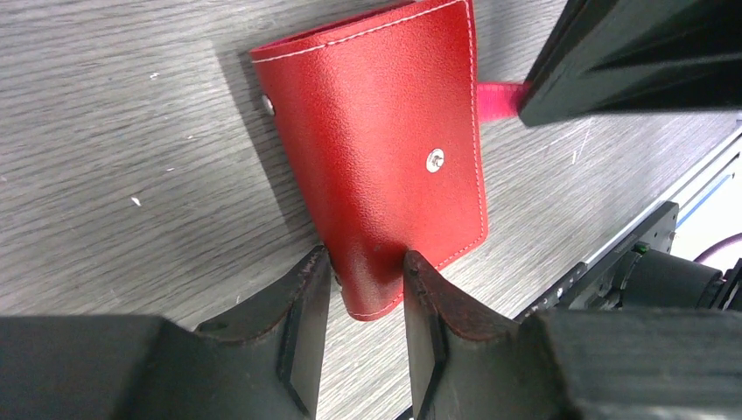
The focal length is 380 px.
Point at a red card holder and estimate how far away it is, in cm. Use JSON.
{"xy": [369, 78], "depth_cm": 11.2}
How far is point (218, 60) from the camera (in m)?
0.114
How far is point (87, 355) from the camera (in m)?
0.032
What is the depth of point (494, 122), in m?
0.196
